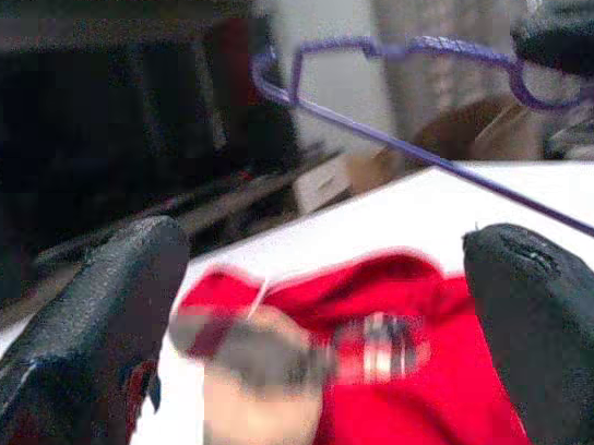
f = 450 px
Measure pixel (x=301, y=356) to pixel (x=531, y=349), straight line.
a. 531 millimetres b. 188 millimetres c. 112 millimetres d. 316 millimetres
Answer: b. 188 millimetres
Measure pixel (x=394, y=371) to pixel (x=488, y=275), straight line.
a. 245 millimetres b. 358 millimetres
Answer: a. 245 millimetres
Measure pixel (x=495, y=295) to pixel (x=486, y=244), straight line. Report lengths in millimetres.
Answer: 10 millimetres
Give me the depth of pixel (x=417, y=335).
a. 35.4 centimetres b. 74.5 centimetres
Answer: a. 35.4 centimetres
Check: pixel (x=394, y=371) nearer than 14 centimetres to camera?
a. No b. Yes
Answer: a. No
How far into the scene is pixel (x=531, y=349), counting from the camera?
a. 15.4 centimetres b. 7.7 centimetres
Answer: b. 7.7 centimetres
